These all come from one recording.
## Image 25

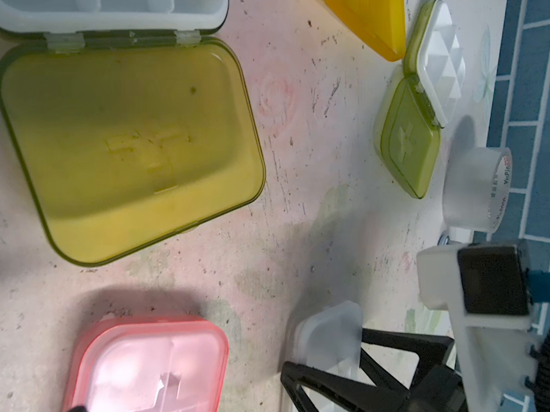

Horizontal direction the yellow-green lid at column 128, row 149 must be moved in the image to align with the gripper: right.
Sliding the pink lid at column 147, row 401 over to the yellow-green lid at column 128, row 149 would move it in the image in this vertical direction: up.
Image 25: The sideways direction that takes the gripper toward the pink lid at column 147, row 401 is left.
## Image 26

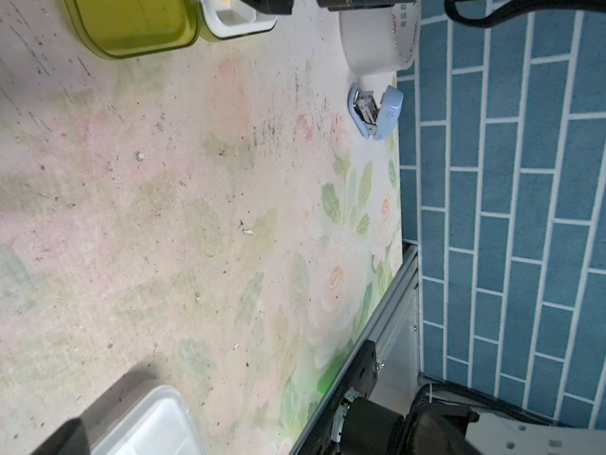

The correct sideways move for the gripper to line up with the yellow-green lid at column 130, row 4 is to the left.
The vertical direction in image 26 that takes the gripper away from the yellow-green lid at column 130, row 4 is down.
